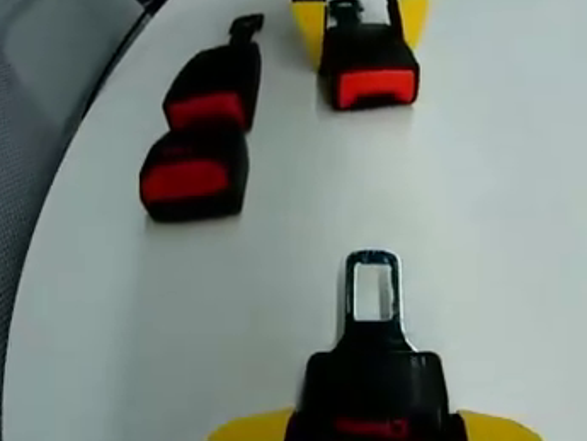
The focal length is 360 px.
Comparing how far the spot at pixel (152, 387) and the spot at pixel (414, 65) are from the camera, the farther is the spot at pixel (414, 65).
Comparing how far the spot at pixel (128, 31) and the spot at pixel (558, 339) are from the camera, the farther is the spot at pixel (128, 31).
Comparing how far the spot at pixel (342, 101) and the spot at pixel (213, 383) are from the camera, the farther is the spot at pixel (342, 101).
The actual distance between the spot at pixel (414, 65) and the spot at pixel (128, 31) is close to 0.32 m.
Measured from the camera, the spot at pixel (324, 17) is 0.21 m away.
In the real scene, the spot at pixel (324, 17) and the spot at pixel (213, 383) are separated by 0.22 m, point to point.
